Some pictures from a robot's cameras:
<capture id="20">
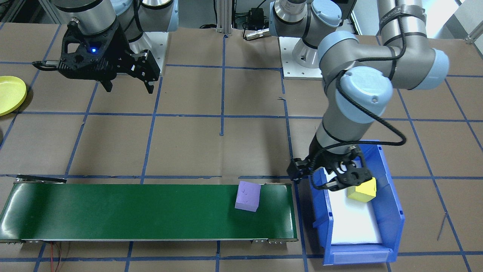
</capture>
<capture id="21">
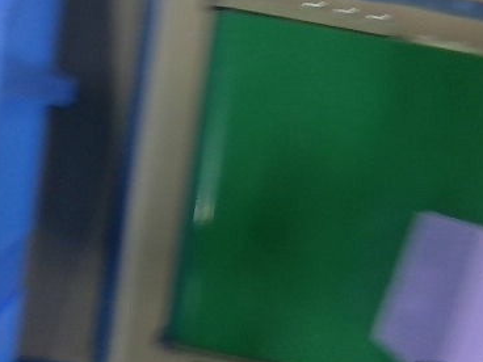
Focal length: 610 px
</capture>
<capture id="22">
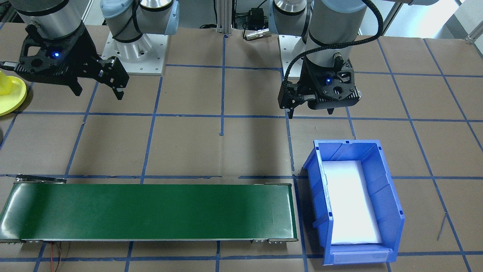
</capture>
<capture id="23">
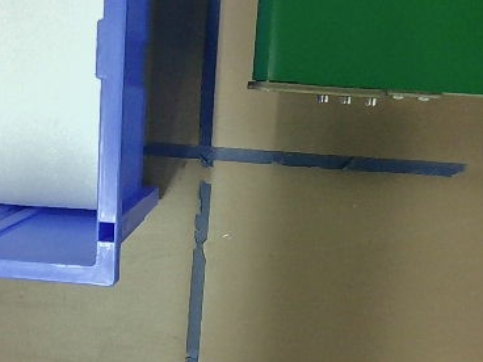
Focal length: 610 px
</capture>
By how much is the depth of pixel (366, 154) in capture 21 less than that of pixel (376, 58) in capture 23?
9.7 cm
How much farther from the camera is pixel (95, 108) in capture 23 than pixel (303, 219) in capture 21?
14.7 cm
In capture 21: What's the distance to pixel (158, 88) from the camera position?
roughly 32.2 cm
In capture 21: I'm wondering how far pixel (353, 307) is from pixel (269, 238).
roughly 4.7 cm
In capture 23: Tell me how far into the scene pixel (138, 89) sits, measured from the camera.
roughly 41.0 cm
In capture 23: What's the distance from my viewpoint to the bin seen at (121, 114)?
roughly 30.8 cm
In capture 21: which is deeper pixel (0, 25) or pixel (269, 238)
pixel (269, 238)
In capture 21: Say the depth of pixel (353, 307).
roughly 26.9 cm
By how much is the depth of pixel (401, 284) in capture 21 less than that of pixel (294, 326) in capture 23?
18.8 cm
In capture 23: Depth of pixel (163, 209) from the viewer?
roughly 45.0 cm
